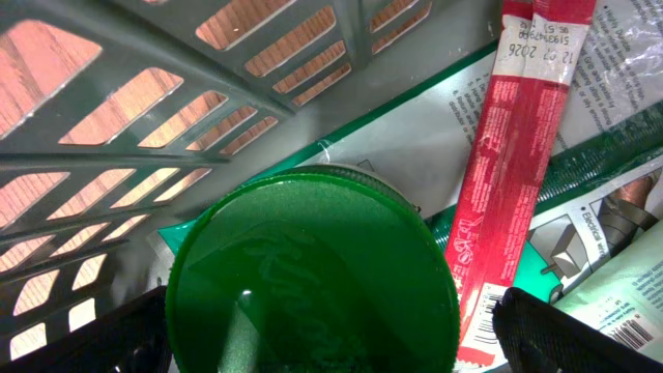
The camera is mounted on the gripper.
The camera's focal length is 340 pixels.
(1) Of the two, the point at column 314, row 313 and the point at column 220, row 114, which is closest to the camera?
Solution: Closer: the point at column 314, row 313
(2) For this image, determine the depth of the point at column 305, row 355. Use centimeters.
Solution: About 7.3 centimetres.
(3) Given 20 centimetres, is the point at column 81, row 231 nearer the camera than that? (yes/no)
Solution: yes
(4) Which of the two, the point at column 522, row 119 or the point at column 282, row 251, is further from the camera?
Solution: Probably the point at column 522, row 119.
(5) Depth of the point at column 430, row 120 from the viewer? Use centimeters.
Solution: The point at column 430, row 120 sits about 14.8 centimetres away.
